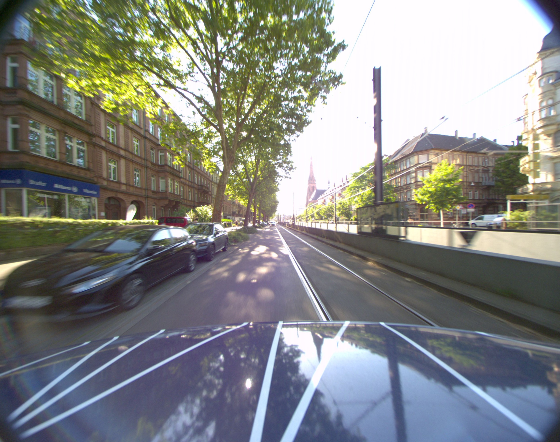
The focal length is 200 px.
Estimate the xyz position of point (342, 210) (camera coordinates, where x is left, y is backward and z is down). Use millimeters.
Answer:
(-18431, -58769, -3841)

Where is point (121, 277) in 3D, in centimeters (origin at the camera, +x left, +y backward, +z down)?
(268, -331, 91)

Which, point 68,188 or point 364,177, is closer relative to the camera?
point 68,188

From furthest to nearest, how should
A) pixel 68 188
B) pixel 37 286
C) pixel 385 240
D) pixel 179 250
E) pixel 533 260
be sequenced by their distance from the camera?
pixel 68 188 > pixel 533 260 > pixel 385 240 > pixel 179 250 > pixel 37 286

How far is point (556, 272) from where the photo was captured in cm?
814

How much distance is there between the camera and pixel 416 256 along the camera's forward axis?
5.15 metres

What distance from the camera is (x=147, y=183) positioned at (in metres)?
24.7

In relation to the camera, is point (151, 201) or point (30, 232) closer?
point (30, 232)

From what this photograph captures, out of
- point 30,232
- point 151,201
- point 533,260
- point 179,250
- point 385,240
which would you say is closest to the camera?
point 179,250

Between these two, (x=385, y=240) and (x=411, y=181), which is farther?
(x=411, y=181)

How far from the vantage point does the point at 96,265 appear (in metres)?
3.45

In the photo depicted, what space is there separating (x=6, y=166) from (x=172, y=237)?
14777 millimetres

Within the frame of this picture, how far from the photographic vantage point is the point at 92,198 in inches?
615

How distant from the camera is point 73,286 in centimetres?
290

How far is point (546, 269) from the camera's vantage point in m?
8.42

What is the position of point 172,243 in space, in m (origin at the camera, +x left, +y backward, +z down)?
(2.94, -5.33, 0.56)

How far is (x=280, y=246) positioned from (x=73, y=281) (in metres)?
10.6

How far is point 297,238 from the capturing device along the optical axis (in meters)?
18.3

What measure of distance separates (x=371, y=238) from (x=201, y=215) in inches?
1034

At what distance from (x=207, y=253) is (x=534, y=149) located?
35.7m

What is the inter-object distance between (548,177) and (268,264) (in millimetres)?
34035

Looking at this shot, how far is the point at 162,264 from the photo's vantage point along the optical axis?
4.45 metres

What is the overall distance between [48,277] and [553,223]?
1610 centimetres
